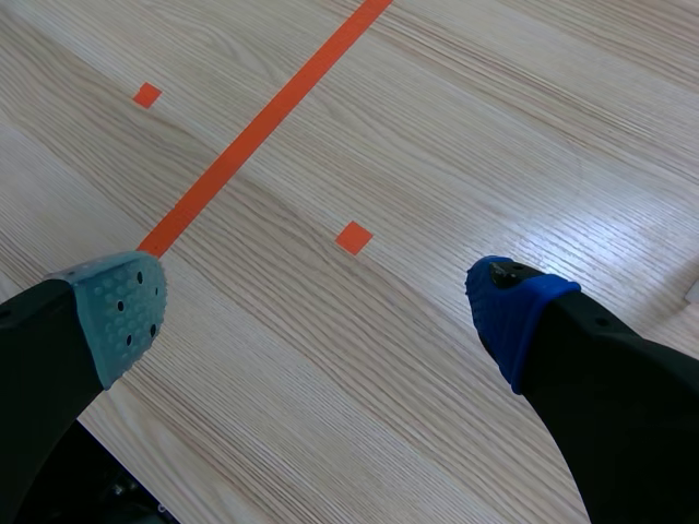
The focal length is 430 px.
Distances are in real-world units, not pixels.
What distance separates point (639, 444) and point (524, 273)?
0.141ft

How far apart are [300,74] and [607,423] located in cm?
34.5

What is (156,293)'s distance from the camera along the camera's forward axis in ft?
0.379

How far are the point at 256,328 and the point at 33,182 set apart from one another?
22.6 centimetres

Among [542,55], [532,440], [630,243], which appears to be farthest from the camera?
[542,55]

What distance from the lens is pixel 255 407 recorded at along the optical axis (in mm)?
276

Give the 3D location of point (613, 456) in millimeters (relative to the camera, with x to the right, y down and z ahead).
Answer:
(43, 33, 71)

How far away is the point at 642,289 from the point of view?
28.0 centimetres

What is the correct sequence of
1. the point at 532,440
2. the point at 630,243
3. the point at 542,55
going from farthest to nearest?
the point at 542,55 > the point at 630,243 > the point at 532,440

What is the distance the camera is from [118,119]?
0.353 m

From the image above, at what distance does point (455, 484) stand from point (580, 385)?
20.8 cm

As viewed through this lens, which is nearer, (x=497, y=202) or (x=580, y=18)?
(x=497, y=202)

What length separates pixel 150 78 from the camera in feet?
1.191

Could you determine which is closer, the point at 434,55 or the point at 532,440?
the point at 532,440

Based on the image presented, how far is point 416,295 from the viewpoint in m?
0.290

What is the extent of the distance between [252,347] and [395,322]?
0.098 metres

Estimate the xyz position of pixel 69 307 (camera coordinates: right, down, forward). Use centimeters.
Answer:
(-5.8, 1.0, 8.5)

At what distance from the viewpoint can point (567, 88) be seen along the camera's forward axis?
33.0 cm

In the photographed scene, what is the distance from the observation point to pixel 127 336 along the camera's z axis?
0.104m

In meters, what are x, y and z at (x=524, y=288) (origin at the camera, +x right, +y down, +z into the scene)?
(0.037, 0.006, 0.093)

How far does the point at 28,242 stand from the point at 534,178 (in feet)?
1.261

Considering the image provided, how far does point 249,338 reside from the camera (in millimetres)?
290

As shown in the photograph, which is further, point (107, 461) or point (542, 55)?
point (542, 55)
